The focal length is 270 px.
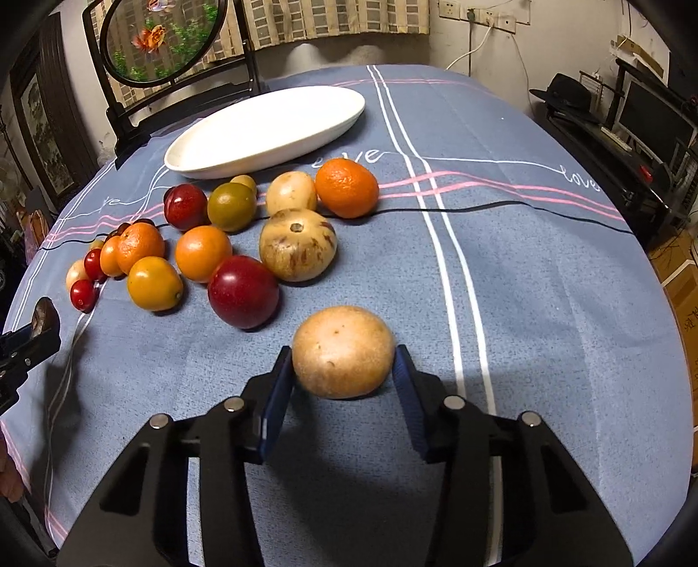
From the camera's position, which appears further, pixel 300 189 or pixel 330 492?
pixel 300 189

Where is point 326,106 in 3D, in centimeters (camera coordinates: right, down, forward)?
(-2.5, -24.4, 30.8)

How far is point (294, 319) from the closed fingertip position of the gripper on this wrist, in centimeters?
3.6

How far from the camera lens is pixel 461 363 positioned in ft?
0.379

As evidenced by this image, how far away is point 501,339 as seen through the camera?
0.117m

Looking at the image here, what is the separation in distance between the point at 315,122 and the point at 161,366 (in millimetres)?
311

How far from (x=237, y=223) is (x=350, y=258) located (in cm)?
8.8

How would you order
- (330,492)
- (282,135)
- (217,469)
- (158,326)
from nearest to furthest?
(217,469) < (330,492) < (158,326) < (282,135)

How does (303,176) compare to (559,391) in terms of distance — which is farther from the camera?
(303,176)

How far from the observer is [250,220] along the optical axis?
187 mm

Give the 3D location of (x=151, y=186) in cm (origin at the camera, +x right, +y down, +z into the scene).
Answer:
(-25.5, -13.0, 26.8)

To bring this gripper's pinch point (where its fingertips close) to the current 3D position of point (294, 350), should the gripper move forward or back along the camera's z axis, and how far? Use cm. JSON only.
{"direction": "back", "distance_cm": 1.9}

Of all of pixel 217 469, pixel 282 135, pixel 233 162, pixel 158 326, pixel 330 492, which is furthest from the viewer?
pixel 282 135

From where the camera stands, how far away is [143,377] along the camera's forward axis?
12.5 cm

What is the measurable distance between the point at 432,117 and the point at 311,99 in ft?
0.588

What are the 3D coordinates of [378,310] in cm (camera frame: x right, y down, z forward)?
(1.7, 1.3, 13.9)

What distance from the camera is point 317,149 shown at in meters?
0.244

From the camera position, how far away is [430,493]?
3.31 inches

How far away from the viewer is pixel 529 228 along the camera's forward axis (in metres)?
0.145

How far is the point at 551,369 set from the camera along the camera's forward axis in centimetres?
10.2

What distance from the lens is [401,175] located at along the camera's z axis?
0.639 feet

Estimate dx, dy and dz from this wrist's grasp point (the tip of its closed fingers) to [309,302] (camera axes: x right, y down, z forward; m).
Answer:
(-0.021, -0.027, 0.018)

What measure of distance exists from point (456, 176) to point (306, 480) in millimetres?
213

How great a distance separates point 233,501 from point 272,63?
123.6 cm

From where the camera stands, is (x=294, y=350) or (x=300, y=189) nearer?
(x=294, y=350)

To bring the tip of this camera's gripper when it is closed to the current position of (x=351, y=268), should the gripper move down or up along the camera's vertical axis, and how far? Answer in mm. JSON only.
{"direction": "up", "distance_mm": 46}

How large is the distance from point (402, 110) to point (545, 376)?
32.3 centimetres
